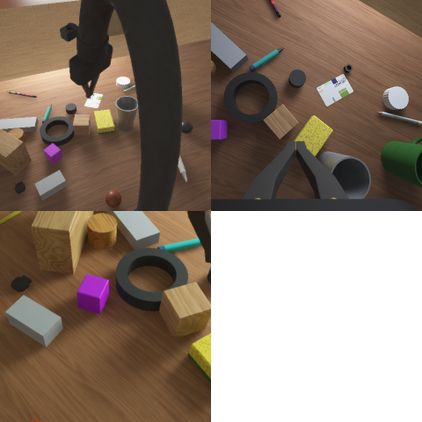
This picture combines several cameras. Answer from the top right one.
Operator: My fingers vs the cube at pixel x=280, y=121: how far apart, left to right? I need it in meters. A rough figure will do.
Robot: 0.03 m left.
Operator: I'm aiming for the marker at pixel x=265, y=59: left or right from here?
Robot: Left.
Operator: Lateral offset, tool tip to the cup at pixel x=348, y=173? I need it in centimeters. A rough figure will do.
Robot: 11 cm right.
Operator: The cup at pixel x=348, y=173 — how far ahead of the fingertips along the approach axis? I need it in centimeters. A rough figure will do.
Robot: ~10 cm.
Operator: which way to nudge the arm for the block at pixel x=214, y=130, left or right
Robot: Left.
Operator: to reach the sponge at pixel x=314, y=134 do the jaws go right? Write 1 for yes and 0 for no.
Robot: 1
